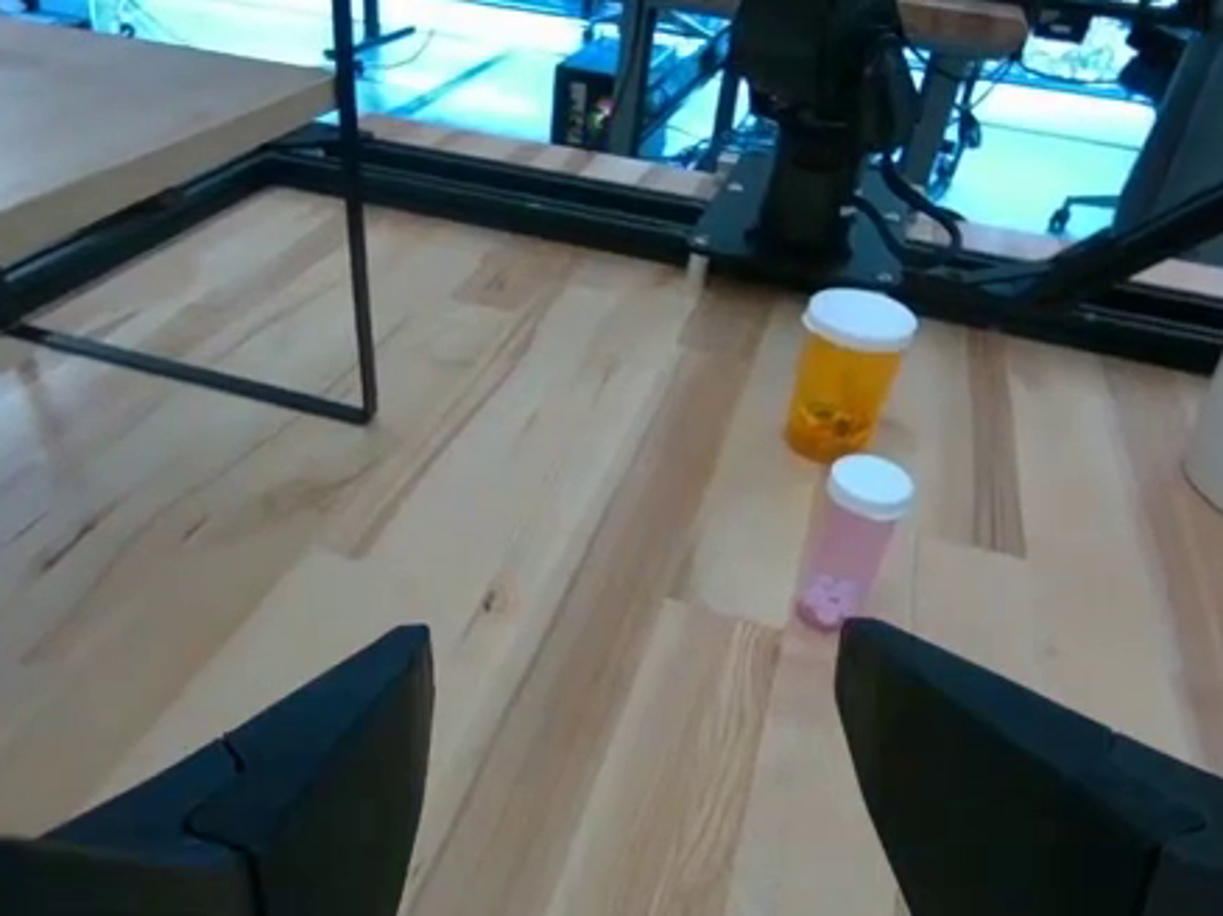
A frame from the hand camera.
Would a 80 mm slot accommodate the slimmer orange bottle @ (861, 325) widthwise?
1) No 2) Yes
2
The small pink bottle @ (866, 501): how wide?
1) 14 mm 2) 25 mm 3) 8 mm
2
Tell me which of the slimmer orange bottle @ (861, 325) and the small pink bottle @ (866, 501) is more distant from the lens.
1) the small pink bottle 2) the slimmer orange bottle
2
